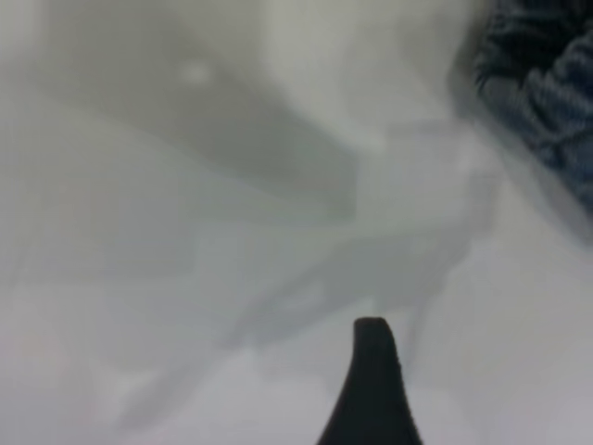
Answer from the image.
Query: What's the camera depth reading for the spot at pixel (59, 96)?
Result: ~12.8 cm
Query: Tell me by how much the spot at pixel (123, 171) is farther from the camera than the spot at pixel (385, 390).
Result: ~3.9 cm
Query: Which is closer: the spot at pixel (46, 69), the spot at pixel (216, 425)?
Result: the spot at pixel (46, 69)
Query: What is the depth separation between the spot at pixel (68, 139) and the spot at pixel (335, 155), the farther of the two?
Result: ~2.0 cm
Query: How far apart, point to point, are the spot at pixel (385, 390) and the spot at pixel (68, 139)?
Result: ~8.9 cm
